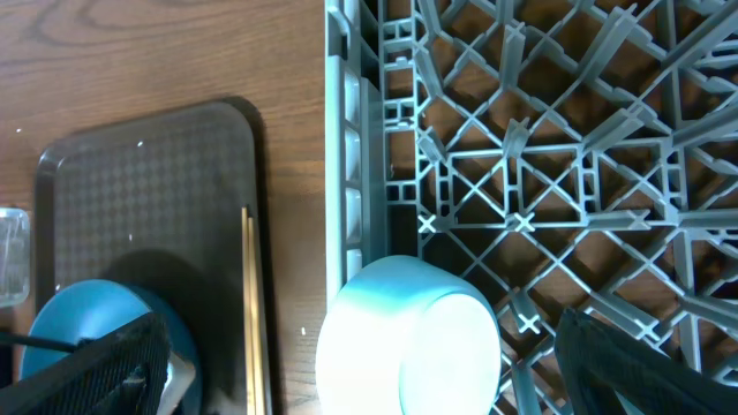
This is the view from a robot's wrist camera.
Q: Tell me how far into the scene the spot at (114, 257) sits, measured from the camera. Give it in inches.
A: 15.9
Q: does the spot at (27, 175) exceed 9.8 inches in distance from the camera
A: yes
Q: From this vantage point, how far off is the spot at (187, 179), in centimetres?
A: 37.9
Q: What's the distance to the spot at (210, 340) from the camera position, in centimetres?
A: 36.0
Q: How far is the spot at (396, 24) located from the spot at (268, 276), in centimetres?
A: 24.7
